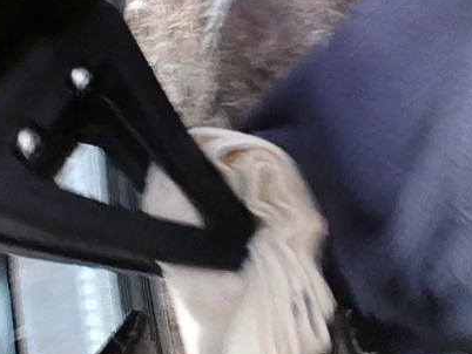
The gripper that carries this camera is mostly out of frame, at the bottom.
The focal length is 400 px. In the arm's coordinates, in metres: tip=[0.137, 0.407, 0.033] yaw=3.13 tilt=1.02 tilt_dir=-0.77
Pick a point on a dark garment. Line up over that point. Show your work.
Dark garment: pixel (392, 133)
Where the gripper would land: (240, 349)
Gap right in the picture ≈ 0.034 m
Gap up in the picture ≈ 0.053 m
Picture right, in the arm's axes = (cos(yaw), sin(yaw)) = (cos(3.13), sin(3.13)) = (-1.000, 0.012)
Picture up, in the arm's axes = (-sin(yaw), cos(yaw)) = (-0.012, -1.000)
Move = gap right * picture right + gap up * picture up = 0.034 * (-1.000, 0.012) + 0.053 * (-0.012, -1.000) = (-0.035, -0.053) m
New position = tip + move = (0.137, 0.407) + (-0.035, -0.053) = (0.102, 0.354) m
Distance to move = sqrt((-0.035)^2 + (-0.053)^2) = 0.064 m
Lined up already (within 0.02 m)? 0.064 >= 0.02, so no
